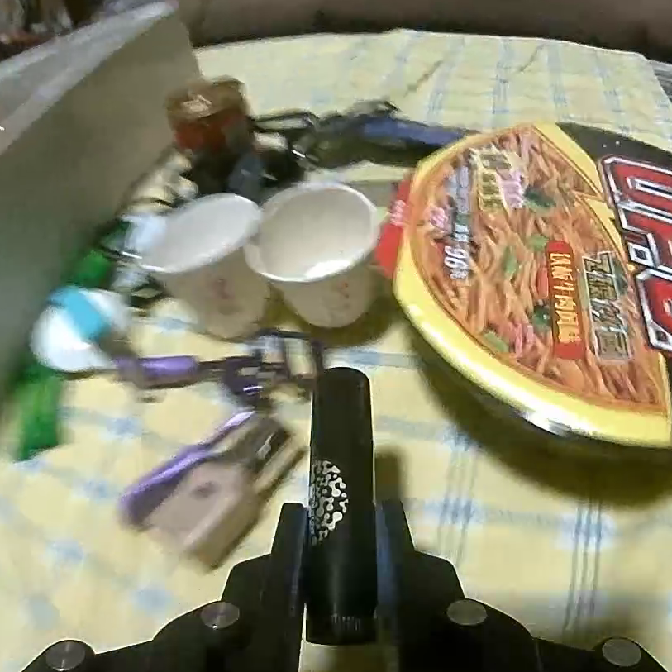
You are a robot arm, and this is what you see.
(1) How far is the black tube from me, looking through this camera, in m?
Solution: The black tube sits 0.121 meters from the camera.
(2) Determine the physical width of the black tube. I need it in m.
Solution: To grasp the black tube, the gripper must open about 0.017 meters.
